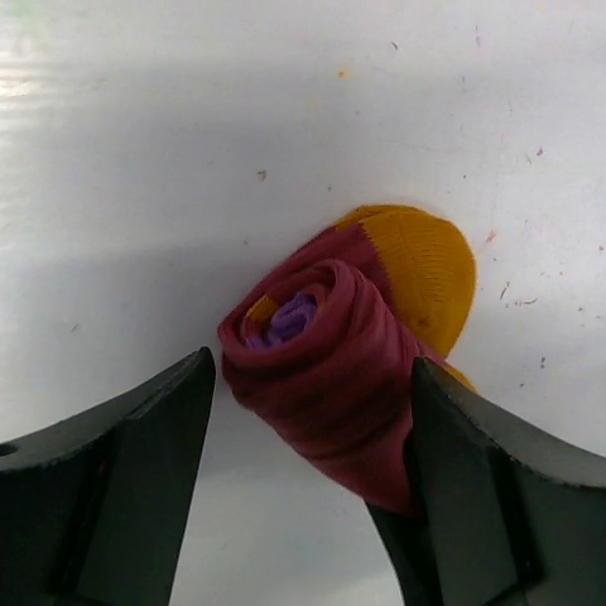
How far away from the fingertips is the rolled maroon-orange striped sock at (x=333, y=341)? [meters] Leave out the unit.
0.011
